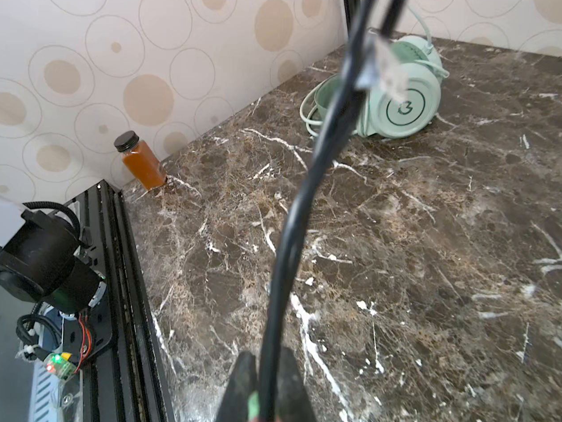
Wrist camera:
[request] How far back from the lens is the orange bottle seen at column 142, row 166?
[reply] It's about 0.539 m away.
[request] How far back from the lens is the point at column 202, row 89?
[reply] It's about 0.678 m away.
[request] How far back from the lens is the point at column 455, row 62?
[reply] It's about 0.546 m away.
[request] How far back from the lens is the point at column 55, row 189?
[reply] It's about 0.624 m away.
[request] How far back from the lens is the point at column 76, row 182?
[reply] It's about 0.637 m away.
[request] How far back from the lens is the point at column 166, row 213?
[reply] It's about 0.519 m away.
